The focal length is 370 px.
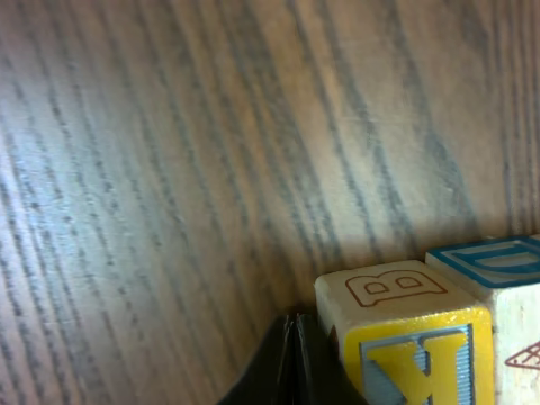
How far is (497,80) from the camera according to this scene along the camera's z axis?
90mm

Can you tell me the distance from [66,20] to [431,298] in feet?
0.33

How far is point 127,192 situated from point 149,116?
0.02 metres

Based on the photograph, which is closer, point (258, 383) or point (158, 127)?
point (258, 383)

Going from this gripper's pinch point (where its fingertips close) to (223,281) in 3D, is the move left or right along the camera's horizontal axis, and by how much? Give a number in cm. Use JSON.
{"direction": "left", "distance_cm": 1.7}

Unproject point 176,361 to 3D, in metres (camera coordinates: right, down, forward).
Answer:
(-0.025, 0.042, 0.099)

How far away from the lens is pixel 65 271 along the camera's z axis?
94 millimetres

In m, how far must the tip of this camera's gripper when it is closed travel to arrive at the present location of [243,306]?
0.01

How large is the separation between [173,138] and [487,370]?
8.5 centimetres

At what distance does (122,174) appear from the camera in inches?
3.58

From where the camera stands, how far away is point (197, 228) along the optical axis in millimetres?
94

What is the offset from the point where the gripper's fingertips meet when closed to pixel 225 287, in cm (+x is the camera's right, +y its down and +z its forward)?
(-1.7, -1.2, 0.1)

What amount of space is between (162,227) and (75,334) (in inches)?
1.42

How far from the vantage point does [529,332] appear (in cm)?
7.0

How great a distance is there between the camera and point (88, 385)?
9.8 centimetres

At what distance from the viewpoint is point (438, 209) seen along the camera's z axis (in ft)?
0.31

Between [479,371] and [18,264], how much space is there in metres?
0.11

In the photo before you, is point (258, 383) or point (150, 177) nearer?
point (258, 383)

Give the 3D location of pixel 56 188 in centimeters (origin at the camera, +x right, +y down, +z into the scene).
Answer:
(-5.1, -0.3, 9.1)

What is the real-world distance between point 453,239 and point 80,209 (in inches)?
3.82

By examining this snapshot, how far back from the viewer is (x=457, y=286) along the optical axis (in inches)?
3.09

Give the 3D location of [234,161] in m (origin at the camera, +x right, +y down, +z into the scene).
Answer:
(-0.009, -0.010, 0.091)

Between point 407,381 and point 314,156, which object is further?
point 314,156

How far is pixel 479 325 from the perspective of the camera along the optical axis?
2.72 inches
